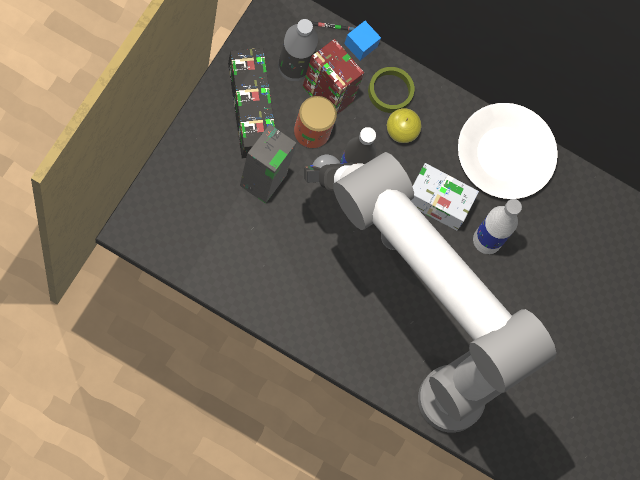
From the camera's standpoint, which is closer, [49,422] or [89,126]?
[89,126]

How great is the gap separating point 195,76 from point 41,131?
41.4 centimetres

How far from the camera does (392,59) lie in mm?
3417

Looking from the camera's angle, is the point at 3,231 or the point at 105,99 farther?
the point at 3,231

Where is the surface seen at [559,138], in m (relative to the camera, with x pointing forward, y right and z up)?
(4.153, 0.603, 0.256)

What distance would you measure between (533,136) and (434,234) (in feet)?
2.130

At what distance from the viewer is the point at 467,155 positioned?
3.363m

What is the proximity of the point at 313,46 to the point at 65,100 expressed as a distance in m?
1.064

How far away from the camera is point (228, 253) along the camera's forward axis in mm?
3262

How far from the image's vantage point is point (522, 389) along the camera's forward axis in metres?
3.257

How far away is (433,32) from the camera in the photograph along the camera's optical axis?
4.013 metres

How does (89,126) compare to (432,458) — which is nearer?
(89,126)

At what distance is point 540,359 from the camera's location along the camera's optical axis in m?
2.720

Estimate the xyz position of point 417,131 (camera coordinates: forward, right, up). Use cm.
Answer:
(332.6, 19.7, 21.9)

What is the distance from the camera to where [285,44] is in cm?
325.0

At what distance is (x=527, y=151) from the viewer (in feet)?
11.130

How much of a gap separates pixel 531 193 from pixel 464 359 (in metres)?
0.459
